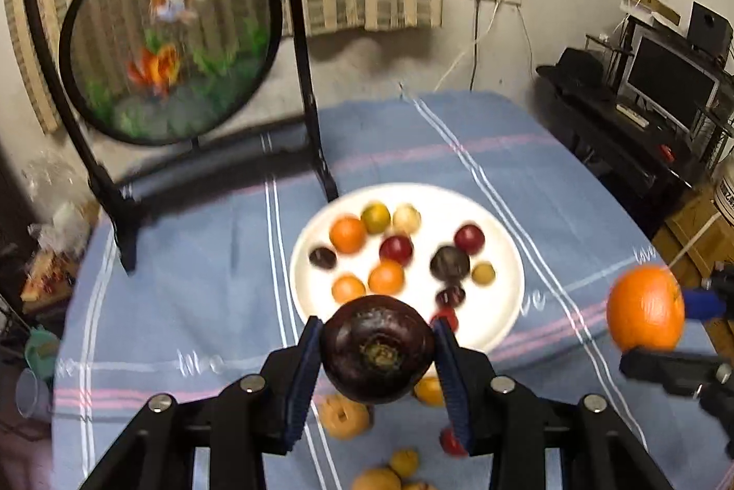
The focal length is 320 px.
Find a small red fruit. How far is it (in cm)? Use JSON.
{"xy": [450, 445], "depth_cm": 23.3}
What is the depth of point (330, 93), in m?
1.057
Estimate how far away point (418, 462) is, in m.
0.230
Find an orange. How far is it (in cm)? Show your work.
Pixel: (349, 234)
Edges: (336, 219), (360, 249)
Size in the image = sqrt((360 - 336)^2 + (249 - 219)^2) = 38 px
Actual size: about 4.4 cm
Depth = focal length * actual size / size in the image = 320 * 4.4 / 38 = 37.1 cm
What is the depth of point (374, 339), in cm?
10.5
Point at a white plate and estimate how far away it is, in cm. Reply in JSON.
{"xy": [490, 309], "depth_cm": 32.5}
